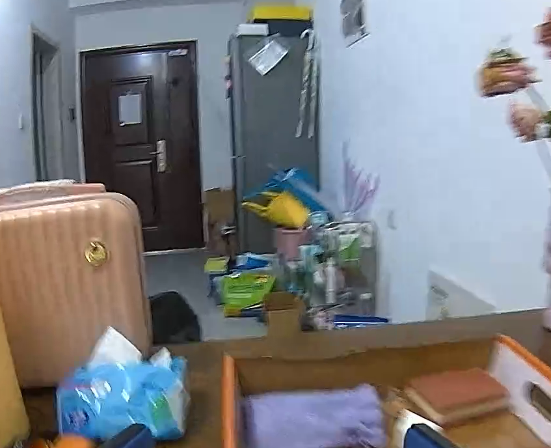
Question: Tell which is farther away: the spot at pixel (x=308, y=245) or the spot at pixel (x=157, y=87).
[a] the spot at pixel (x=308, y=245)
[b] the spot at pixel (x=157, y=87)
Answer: b

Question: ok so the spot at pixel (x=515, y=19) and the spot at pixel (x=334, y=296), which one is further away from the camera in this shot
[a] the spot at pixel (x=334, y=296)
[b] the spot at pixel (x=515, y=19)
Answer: a

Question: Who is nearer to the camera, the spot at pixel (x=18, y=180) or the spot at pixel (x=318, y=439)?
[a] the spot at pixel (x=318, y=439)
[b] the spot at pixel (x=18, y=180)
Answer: a

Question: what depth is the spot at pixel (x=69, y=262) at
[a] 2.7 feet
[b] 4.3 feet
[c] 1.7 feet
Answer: c

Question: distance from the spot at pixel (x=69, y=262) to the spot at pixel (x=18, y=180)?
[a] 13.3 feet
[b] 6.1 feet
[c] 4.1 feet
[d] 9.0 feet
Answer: d

